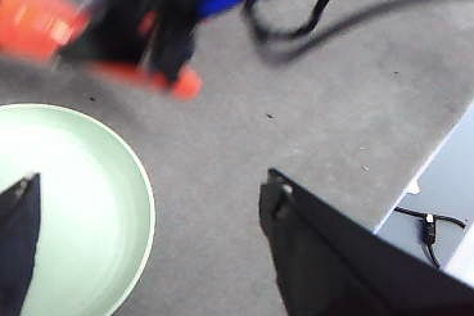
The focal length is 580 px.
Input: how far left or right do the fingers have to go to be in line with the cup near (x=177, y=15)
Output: I can't spot any cup.
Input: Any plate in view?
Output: yes
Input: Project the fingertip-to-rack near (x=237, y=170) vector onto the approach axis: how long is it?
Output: There isn't a rack in this view.
